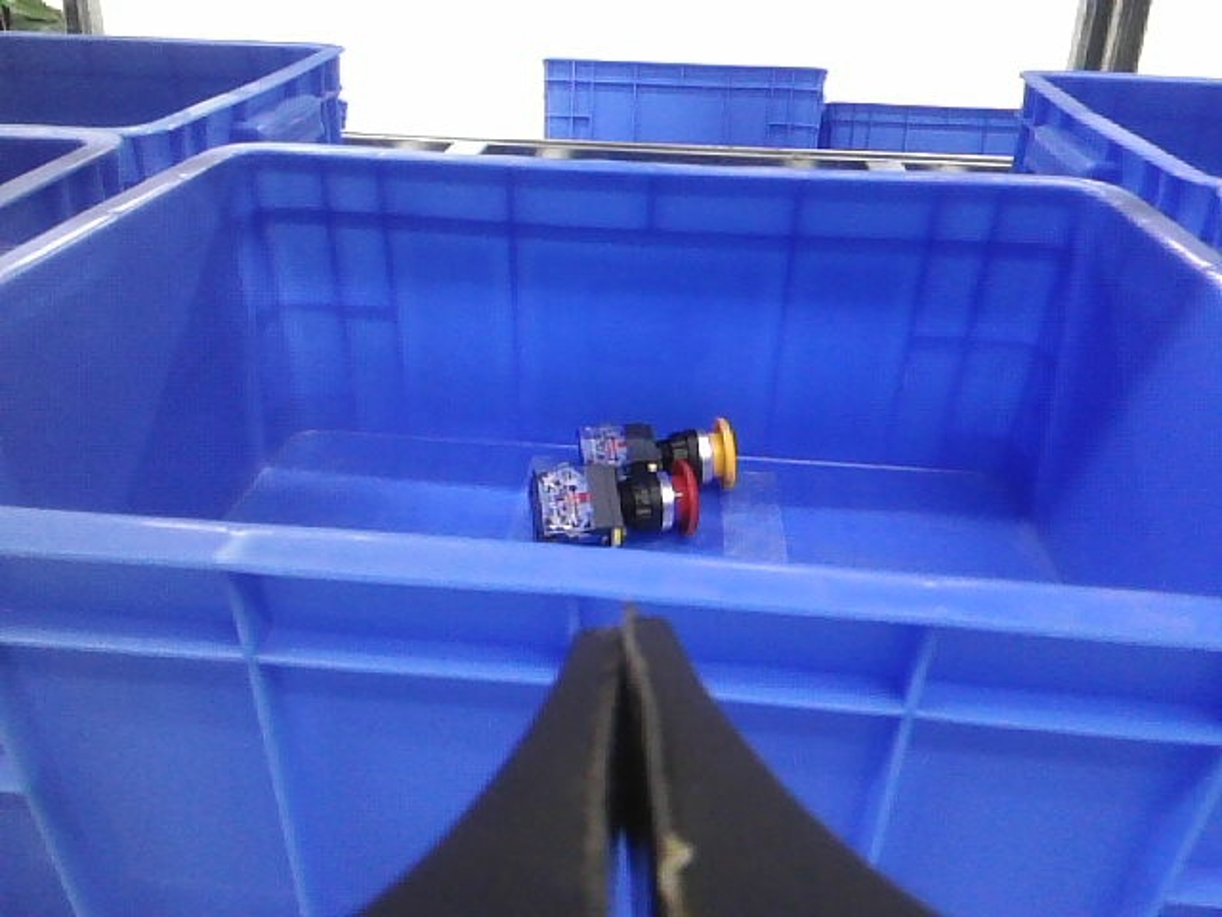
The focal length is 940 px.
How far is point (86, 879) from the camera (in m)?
0.246
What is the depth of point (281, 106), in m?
0.634
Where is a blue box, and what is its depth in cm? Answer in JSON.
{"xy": [600, 100], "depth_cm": 142.5}
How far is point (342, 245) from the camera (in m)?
0.479
